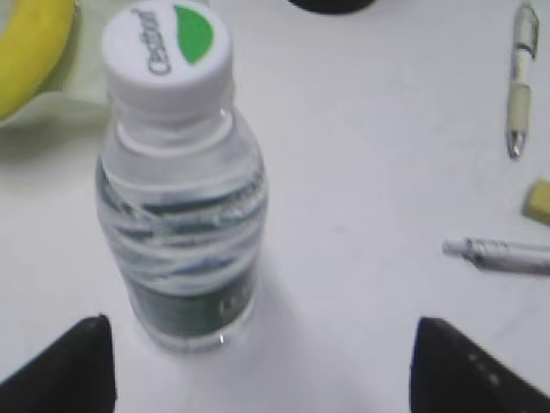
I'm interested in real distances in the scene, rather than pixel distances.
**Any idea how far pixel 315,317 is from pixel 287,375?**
3.2 centimetres.

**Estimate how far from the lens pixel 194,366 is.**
26.2 centimetres.

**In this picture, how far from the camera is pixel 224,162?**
15.9 centimetres.

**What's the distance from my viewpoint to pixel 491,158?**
33.9 centimetres.

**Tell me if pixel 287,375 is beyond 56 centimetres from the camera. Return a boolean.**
False

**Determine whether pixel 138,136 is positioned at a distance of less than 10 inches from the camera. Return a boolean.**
True

